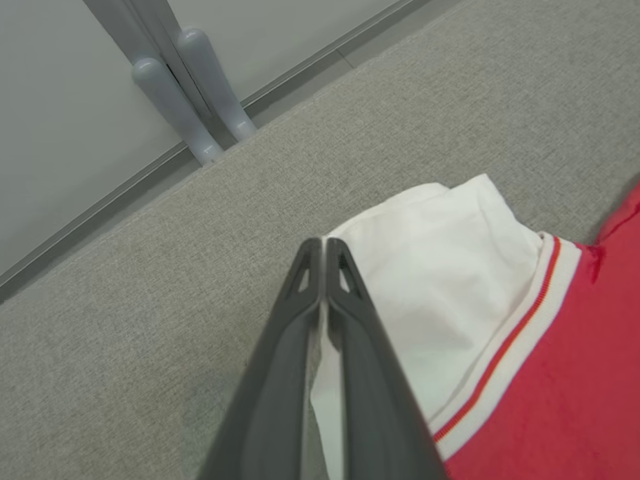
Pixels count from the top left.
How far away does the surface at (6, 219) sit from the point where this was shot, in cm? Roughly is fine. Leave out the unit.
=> 43
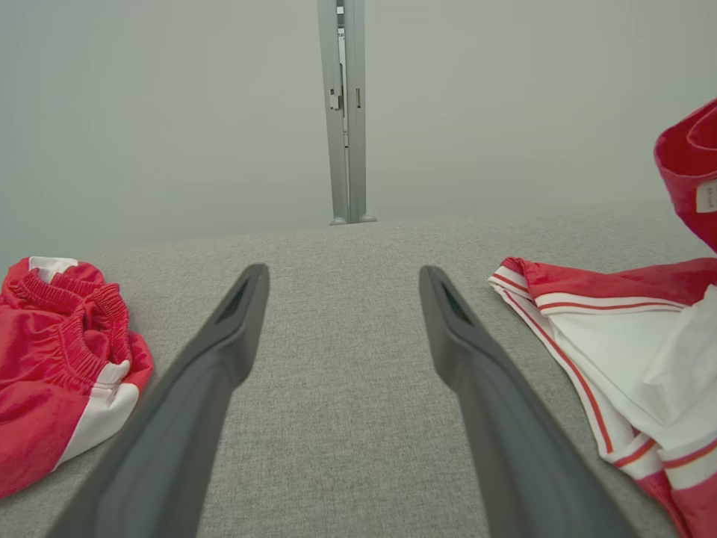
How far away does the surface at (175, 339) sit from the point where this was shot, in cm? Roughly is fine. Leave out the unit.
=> 28
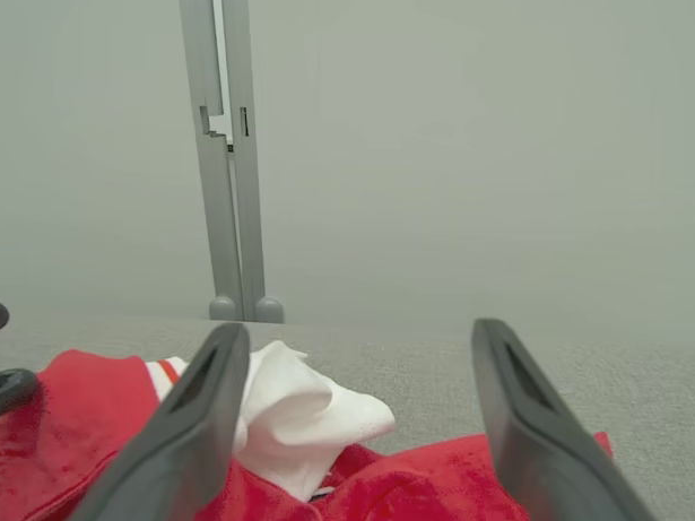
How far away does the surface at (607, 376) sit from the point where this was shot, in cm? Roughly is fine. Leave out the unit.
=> 39
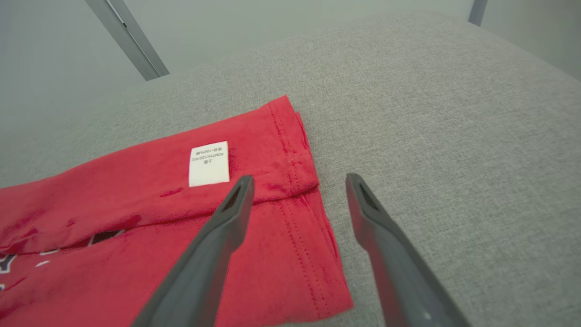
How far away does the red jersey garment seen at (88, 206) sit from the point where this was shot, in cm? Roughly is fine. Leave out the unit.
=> 16
